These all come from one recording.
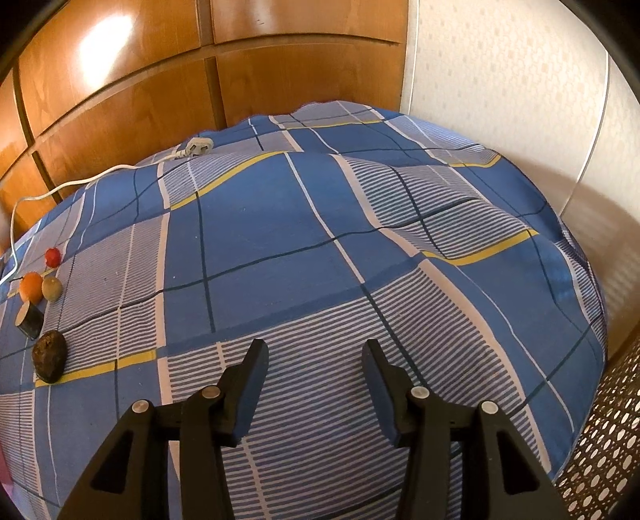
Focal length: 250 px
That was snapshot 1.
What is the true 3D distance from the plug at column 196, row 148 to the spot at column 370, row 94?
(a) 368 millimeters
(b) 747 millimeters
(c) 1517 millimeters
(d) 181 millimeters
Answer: a
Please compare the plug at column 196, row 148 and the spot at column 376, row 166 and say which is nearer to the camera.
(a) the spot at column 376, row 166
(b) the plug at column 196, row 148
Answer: a
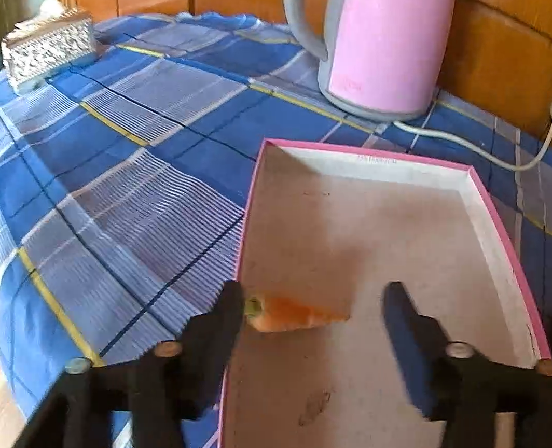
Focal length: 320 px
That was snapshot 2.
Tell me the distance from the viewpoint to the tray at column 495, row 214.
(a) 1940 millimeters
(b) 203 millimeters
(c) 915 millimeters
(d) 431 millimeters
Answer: b
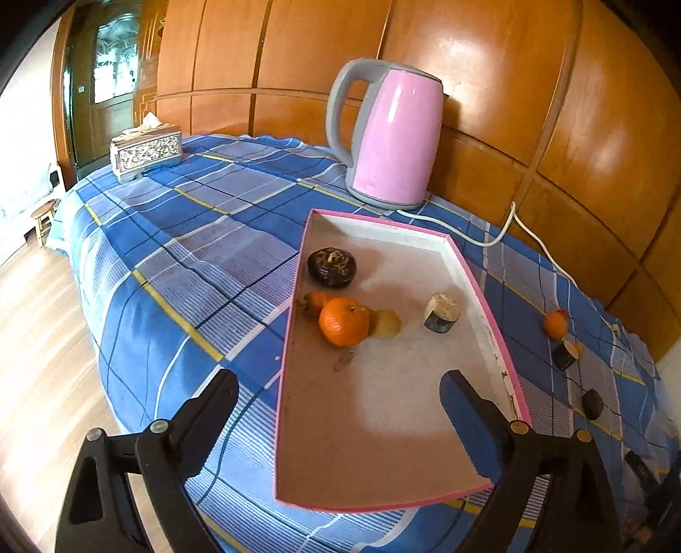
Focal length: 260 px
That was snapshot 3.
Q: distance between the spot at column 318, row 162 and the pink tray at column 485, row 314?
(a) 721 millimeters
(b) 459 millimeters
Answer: b
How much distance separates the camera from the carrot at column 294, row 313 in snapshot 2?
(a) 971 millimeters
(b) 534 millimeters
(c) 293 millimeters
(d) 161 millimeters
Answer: d
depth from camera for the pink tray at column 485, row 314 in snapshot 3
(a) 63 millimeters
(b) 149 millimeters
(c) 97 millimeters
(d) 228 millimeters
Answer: d
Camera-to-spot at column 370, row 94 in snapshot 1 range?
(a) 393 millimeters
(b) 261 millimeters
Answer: a
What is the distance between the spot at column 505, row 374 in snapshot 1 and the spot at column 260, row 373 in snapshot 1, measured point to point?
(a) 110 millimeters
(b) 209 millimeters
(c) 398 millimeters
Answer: a
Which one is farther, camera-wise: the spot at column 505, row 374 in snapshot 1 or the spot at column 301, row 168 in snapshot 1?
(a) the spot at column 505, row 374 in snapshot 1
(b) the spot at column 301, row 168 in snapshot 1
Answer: b
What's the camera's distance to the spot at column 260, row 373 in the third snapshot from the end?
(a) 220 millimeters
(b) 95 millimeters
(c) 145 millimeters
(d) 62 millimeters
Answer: b
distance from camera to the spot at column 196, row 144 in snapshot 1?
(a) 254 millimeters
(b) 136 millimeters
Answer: a
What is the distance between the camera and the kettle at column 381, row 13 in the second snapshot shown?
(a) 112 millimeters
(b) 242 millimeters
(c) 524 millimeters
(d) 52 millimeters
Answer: b
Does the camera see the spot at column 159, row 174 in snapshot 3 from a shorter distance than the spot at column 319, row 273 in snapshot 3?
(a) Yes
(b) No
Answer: b
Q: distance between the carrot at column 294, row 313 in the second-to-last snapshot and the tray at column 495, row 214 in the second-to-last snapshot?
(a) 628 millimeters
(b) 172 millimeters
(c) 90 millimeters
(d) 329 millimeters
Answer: b
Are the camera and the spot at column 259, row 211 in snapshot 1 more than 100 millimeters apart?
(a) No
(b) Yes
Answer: b
